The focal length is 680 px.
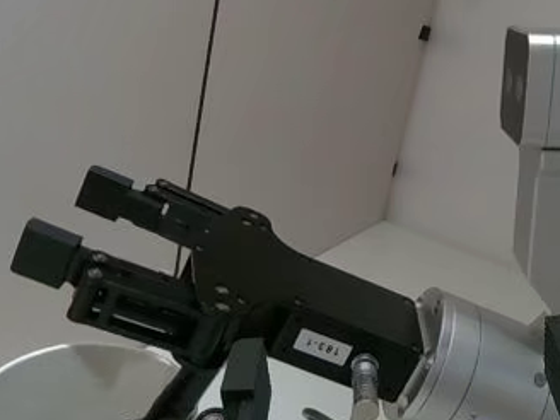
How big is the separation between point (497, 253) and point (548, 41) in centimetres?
65.4

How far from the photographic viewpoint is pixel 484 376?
26.8 centimetres

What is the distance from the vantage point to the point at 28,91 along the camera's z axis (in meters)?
0.387

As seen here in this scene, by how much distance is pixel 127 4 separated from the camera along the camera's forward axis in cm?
42.1

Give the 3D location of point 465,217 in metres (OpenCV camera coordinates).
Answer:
(0.240, 0.011, 0.858)

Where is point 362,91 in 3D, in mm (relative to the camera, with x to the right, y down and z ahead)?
(92, -131, 732)

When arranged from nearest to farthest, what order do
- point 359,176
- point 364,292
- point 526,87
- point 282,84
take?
point 526,87 → point 364,292 → point 282,84 → point 359,176

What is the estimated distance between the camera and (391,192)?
90.0 centimetres

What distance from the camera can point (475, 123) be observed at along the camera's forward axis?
821 mm

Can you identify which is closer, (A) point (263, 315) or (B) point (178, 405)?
(A) point (263, 315)

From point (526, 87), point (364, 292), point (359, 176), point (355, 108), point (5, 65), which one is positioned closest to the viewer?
point (526, 87)

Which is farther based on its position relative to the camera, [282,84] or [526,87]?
[282,84]

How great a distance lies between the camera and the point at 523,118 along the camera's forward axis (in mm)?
240

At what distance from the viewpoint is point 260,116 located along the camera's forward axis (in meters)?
0.589

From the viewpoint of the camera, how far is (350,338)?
26.6 centimetres

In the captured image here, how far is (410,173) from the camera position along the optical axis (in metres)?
0.881

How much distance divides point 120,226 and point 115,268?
25.5 centimetres

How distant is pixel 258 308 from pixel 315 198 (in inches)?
18.62

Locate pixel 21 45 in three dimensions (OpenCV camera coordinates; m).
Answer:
(-0.137, -0.089, 0.373)

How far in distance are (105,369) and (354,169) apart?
47.8 centimetres

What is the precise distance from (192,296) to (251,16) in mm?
333

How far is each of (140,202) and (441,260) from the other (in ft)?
2.002

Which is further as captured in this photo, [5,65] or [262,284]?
[5,65]
